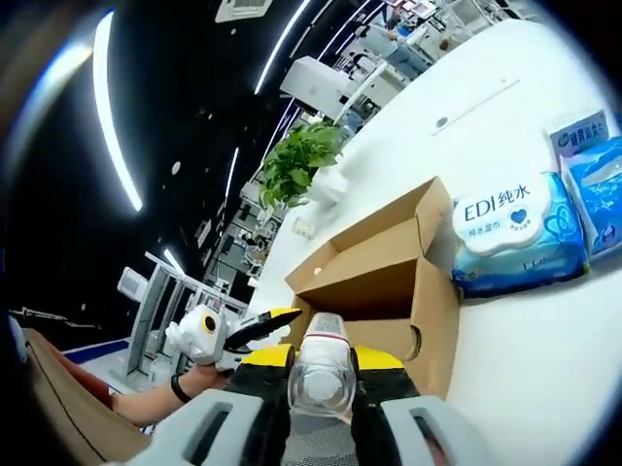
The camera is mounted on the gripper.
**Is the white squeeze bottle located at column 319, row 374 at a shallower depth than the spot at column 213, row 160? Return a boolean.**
True

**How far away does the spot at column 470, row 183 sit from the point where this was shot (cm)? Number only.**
23.2

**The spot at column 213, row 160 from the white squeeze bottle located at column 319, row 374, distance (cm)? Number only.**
489.9

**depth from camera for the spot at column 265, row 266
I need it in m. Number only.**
1.556

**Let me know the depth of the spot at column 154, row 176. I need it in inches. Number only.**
86.9

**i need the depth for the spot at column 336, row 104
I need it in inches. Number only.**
166.6

